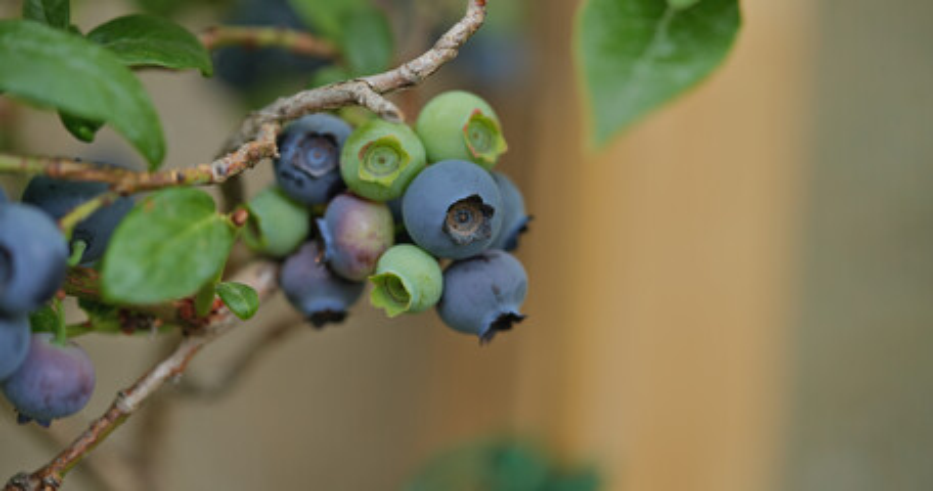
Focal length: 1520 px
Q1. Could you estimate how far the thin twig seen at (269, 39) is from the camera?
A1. Around 28.7cm.

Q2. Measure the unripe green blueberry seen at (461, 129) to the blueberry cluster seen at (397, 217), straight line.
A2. The distance is about 1.9cm.

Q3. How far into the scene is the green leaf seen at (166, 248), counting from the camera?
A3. It's about 19.2cm away.

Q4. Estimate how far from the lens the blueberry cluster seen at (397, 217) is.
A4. 22.4cm or so.

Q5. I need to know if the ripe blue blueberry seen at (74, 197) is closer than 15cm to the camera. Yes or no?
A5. No

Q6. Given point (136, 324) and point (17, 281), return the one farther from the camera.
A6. It would be point (136, 324).

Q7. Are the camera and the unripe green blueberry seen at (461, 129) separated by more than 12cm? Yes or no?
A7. Yes

